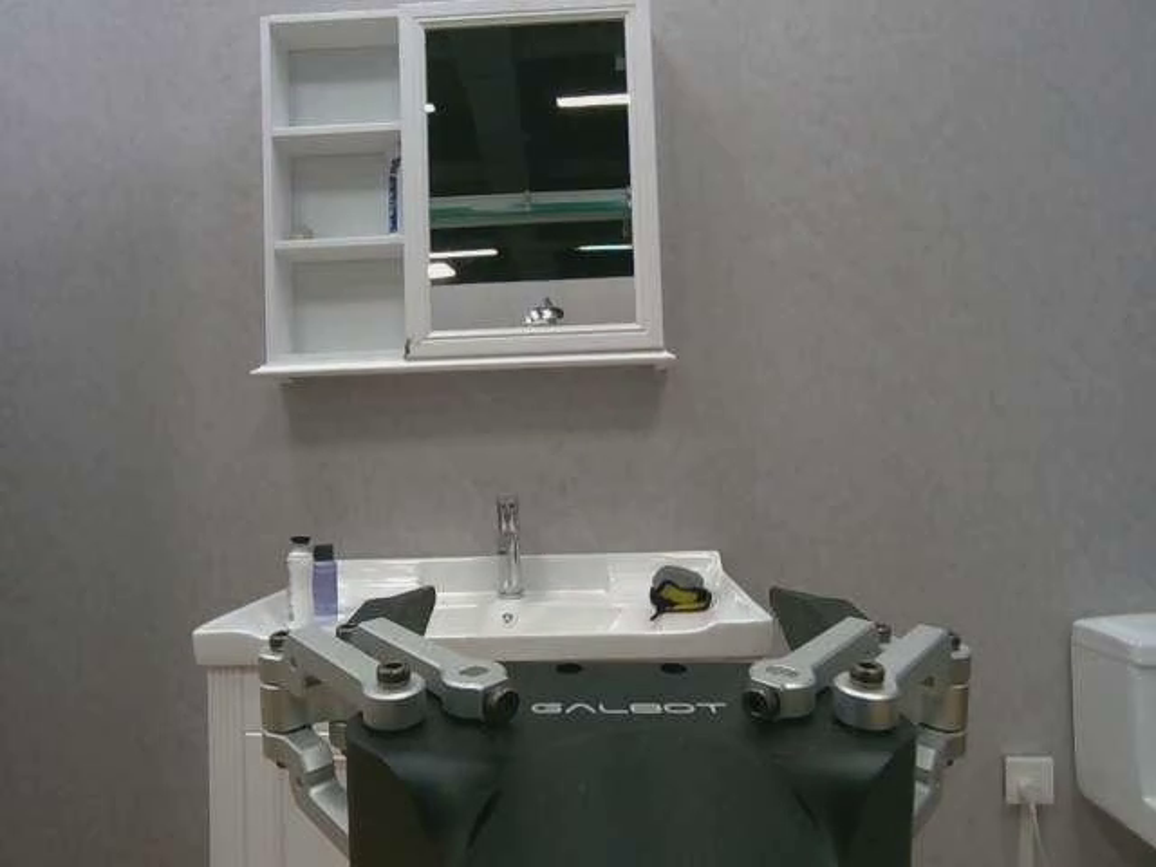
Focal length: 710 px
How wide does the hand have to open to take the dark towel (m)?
0.09 m
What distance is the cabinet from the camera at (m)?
1.42 m
